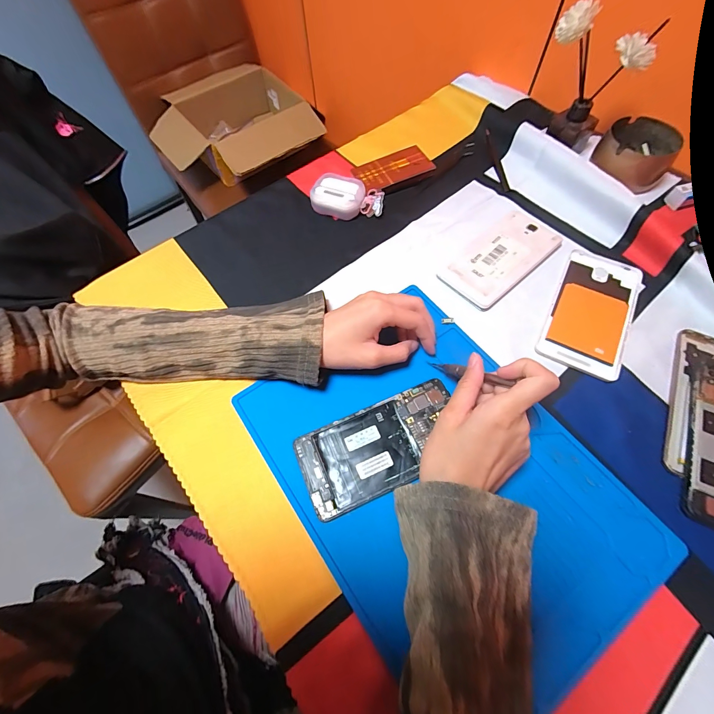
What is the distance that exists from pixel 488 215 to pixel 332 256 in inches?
7.98

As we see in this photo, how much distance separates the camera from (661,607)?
24.5cm

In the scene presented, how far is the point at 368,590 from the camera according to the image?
0.840 feet

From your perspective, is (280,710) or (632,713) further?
(280,710)

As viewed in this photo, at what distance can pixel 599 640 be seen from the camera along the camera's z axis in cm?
23.7

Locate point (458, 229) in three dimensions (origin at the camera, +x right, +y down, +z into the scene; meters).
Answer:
(0.125, -0.157, 0.422)

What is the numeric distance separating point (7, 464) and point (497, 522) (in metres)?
1.65

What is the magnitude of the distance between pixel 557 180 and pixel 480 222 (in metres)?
0.12

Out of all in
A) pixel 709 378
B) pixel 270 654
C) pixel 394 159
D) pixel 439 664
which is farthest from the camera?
pixel 394 159

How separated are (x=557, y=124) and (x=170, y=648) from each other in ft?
2.45

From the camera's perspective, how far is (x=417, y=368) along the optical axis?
1.096 feet

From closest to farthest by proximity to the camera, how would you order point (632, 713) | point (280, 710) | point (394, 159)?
point (632, 713) → point (280, 710) → point (394, 159)

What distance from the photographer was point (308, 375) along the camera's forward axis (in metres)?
0.30

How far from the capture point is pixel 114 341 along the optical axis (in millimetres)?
306

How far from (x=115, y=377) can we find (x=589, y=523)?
0.44m

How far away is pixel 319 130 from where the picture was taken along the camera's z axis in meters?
0.88

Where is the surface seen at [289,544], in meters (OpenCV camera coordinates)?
(-0.054, 0.149, 0.272)

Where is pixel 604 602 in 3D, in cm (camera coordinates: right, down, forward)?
(17.9, 17.7, 24.7)

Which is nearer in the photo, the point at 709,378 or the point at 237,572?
the point at 237,572

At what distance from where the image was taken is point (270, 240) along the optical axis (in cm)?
42.6

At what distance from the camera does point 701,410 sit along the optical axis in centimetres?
29.9

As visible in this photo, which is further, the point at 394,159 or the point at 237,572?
the point at 394,159

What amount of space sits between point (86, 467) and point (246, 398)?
1.654 ft
